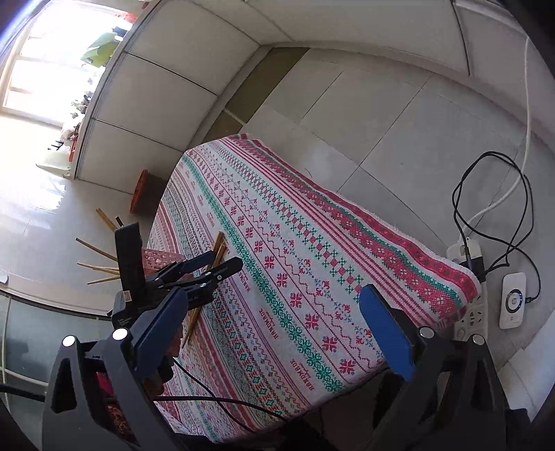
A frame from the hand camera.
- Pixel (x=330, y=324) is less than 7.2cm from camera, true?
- no
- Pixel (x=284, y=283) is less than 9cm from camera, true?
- no
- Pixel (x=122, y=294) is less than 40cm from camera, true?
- yes
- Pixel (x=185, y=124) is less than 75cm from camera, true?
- no
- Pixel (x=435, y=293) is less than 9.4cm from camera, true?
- no
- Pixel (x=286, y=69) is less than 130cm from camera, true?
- yes
